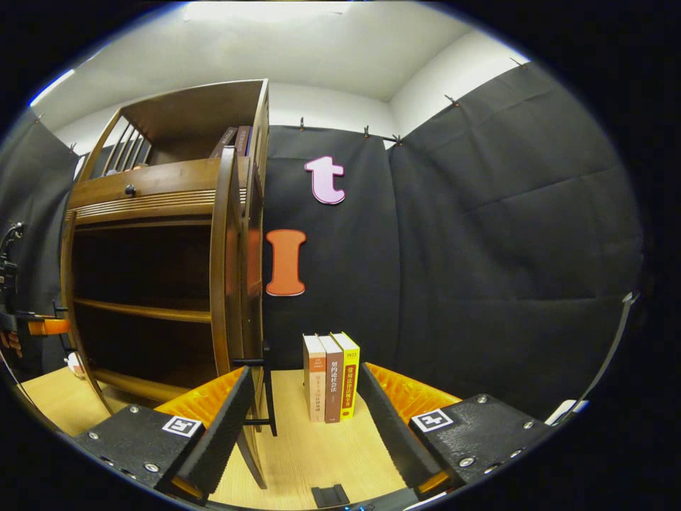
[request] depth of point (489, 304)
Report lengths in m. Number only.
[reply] 0.691
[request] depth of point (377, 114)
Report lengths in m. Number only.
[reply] 1.850
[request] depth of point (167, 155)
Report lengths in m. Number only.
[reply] 0.730
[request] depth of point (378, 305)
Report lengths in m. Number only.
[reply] 1.092
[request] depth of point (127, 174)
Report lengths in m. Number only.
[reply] 0.357
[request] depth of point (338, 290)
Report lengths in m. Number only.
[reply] 1.053
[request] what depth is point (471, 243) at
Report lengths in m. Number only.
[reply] 0.803
